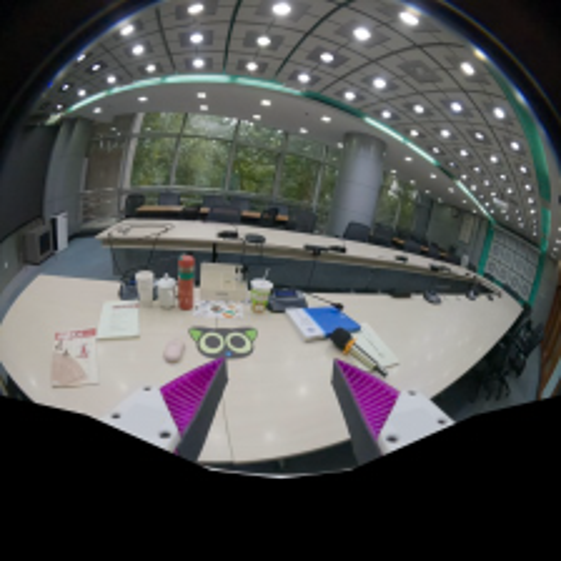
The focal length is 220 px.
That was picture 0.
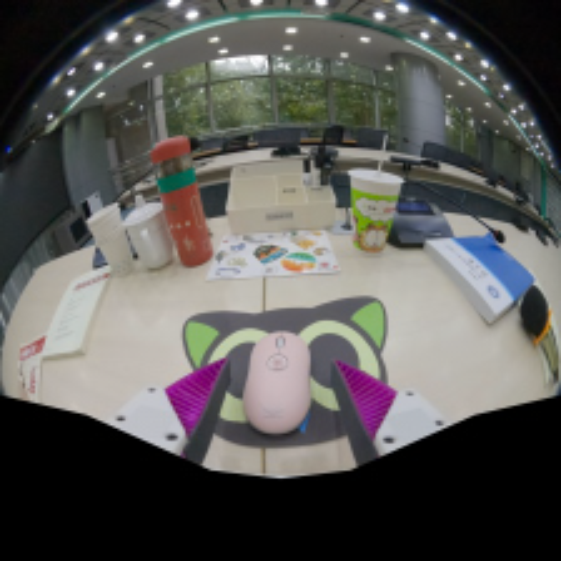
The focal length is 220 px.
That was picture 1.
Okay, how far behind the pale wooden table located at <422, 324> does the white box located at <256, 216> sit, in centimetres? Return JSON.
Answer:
{"estimate_cm": 18.4}
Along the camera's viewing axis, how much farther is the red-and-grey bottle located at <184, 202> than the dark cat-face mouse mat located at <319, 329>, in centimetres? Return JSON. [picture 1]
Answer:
{"estimate_cm": 5.2}
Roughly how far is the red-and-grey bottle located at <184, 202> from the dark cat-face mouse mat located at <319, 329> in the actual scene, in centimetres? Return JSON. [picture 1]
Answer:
{"estimate_cm": 26.5}
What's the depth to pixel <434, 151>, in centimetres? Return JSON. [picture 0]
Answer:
{"estimate_cm": 334.6}
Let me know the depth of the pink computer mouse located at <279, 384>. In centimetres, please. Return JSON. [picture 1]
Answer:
{"estimate_cm": 16.1}
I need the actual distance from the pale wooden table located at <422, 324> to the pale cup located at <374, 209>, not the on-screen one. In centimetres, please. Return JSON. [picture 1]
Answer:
{"estimate_cm": 17.6}
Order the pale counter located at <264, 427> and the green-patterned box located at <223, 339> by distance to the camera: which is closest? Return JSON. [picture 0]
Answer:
{"estimate": "pale counter"}
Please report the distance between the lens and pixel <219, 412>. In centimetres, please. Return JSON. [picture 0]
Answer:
{"estimate_cm": 46.1}
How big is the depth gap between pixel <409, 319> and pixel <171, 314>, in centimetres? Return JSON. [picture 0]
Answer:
{"estimate_cm": 35.4}
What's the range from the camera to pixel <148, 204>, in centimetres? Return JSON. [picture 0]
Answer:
{"estimate_cm": 444.3}
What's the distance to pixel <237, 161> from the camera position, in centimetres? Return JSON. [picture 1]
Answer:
{"estimate_cm": 139.1}
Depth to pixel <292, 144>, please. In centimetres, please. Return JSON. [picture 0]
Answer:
{"estimate_cm": 500.0}
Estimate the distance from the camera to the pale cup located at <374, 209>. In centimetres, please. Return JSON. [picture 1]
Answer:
{"estimate_cm": 29.2}
